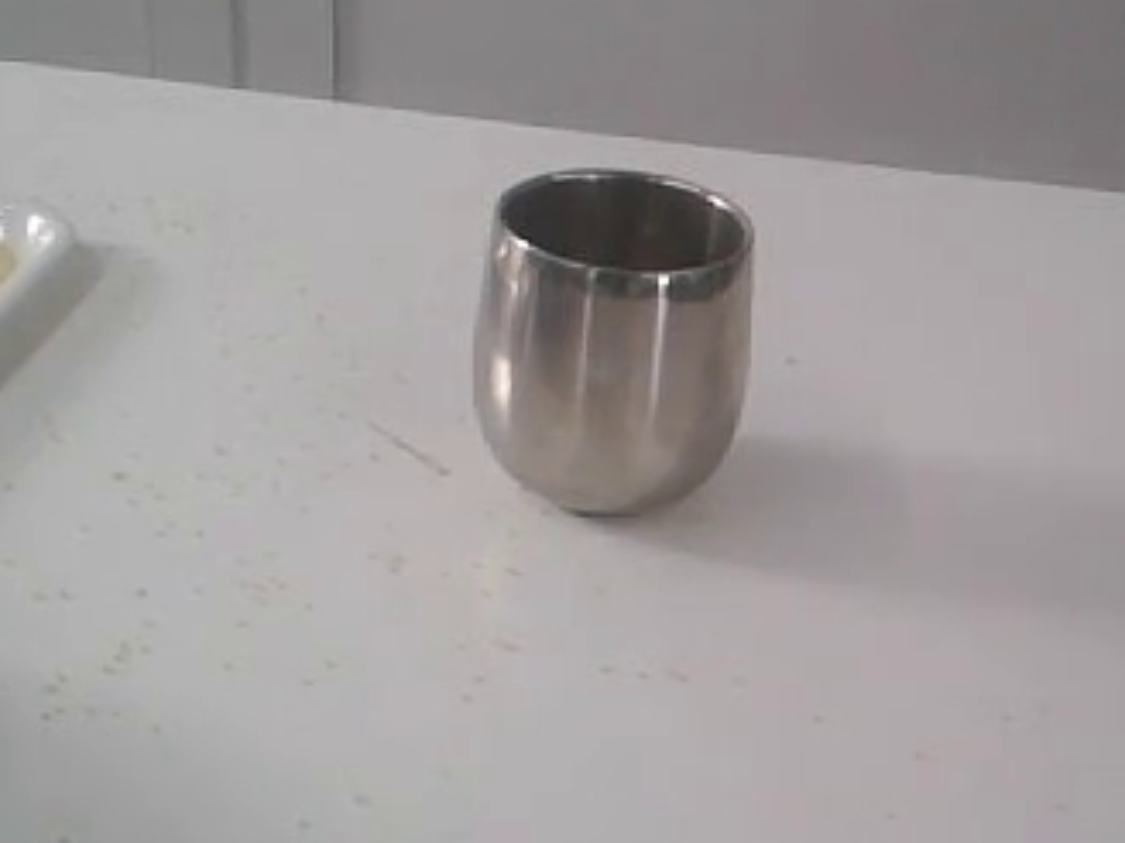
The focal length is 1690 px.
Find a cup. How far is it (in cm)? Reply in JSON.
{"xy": [615, 289], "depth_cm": 41.6}
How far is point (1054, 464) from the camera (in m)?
0.510
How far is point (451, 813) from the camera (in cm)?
36.7
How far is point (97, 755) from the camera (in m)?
0.374
